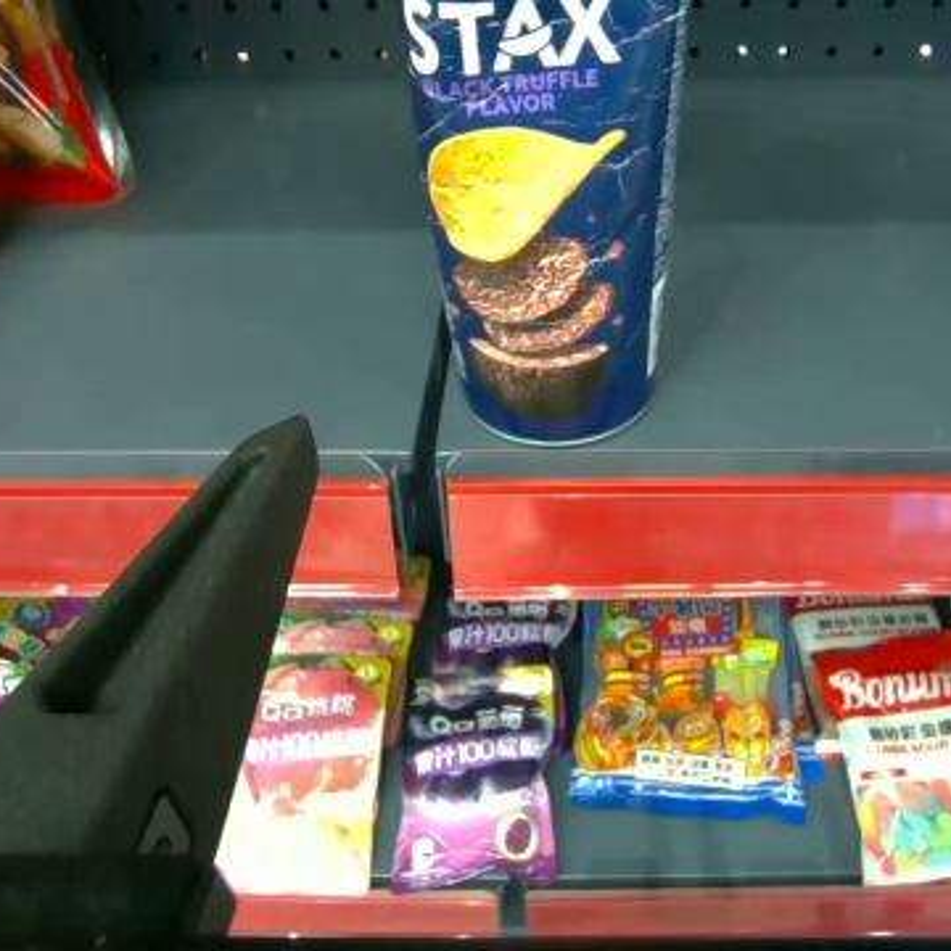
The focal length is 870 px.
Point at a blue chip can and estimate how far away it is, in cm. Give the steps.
Pixel: (540, 212)
Edges: (431, 221), (669, 221)
Apparent span = 669 - 431 = 238 px
Physical span ≈ 6.5 cm
Distance = focal length * physical span / apparent span = 870 * 6.5 / 238 = 23.8 cm
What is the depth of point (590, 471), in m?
0.27
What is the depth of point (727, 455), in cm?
27.3
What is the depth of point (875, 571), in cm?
27.6
